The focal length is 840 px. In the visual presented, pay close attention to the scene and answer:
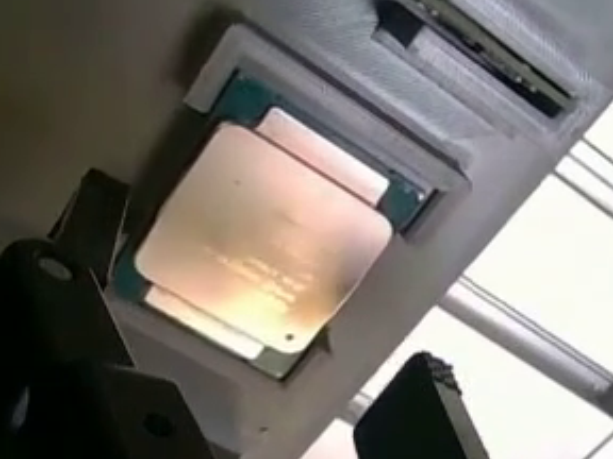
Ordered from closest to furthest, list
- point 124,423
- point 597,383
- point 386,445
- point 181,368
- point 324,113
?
point 124,423 < point 386,445 < point 324,113 < point 181,368 < point 597,383

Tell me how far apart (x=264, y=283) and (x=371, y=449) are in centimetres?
4.3

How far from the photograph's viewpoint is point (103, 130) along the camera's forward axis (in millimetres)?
172

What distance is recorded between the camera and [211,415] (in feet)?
0.661

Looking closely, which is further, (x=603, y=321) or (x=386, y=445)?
(x=603, y=321)

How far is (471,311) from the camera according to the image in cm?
20.7

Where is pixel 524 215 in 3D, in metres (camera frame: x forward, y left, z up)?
(0.198, -0.049, 0.003)

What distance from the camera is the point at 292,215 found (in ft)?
0.549

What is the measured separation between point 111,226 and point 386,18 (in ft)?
0.234

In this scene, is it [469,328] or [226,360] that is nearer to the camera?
[226,360]

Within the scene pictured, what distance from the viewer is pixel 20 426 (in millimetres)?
92

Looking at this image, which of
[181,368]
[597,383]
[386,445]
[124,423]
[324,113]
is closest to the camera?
[124,423]

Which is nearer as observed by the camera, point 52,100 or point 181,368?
point 52,100

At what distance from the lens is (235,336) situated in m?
0.180

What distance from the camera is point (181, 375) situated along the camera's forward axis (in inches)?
7.72

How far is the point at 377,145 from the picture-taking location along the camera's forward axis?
170 mm

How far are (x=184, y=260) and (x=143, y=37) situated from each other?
0.044 metres

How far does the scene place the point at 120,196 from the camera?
0.459ft

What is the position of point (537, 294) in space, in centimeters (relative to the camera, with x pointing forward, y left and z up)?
(20.7, -5.5, -1.6)

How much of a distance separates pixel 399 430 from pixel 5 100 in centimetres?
10.0

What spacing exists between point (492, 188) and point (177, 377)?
0.272 feet

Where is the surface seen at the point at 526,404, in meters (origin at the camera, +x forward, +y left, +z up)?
(0.220, -0.057, -0.046)
